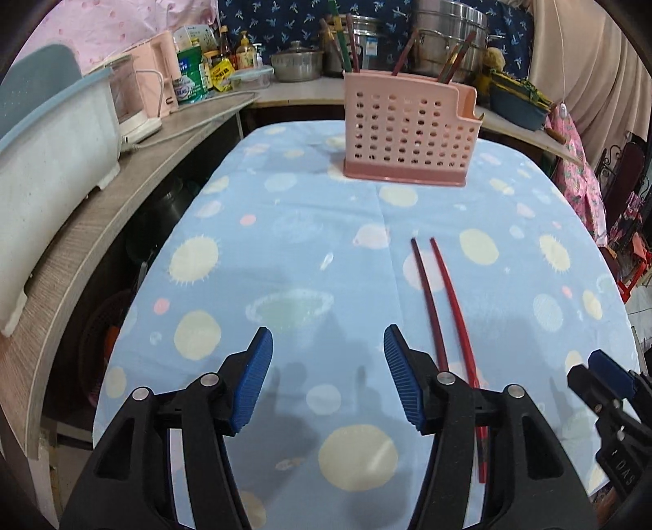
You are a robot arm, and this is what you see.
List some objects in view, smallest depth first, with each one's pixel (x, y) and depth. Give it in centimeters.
red chopstick: [482, 432], 12.9 cm
red chopstick: [442, 363], 17.0 cm
pink plastic basket: [410, 128], 26.4 cm
green container: [192, 87], 54.7 cm
clear plastic container: [249, 79], 58.8 cm
steel pot with lid: [298, 63], 62.2 cm

